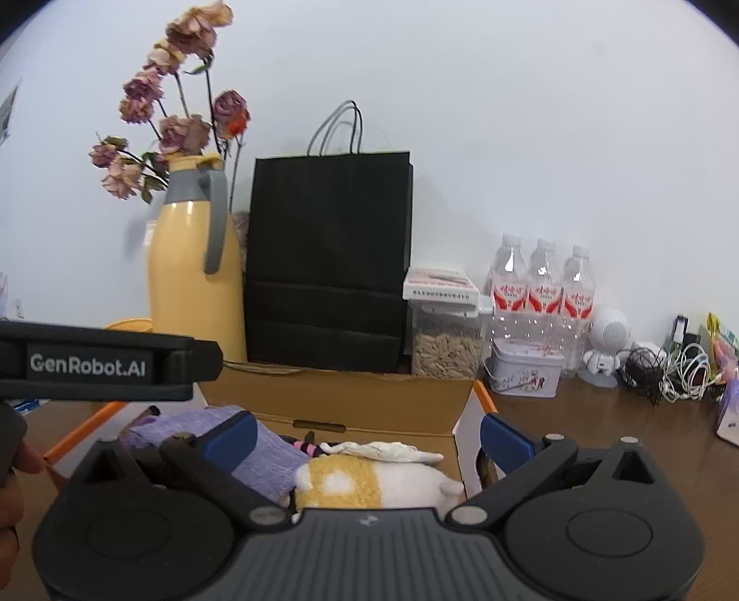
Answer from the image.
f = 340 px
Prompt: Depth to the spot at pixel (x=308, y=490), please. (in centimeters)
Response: ~20.6 cm

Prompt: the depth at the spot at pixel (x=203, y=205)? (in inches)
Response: ~14.9 in

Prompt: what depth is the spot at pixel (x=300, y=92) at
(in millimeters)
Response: ~519 mm

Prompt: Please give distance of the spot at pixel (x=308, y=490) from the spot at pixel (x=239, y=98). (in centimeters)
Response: ~49.0 cm

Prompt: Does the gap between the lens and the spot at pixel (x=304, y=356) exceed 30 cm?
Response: yes

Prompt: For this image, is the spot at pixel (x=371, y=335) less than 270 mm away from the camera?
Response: no

